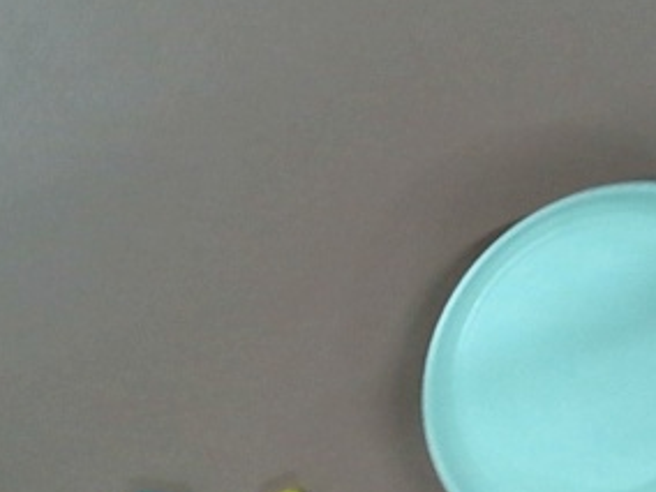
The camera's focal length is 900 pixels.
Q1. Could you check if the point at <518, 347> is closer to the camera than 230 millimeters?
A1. No

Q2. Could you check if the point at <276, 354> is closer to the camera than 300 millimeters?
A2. No

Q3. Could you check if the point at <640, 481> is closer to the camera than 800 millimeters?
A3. Yes

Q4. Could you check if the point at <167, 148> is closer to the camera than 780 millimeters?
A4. Yes

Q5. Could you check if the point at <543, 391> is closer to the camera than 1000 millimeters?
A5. Yes

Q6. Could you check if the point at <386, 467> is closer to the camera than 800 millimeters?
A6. Yes

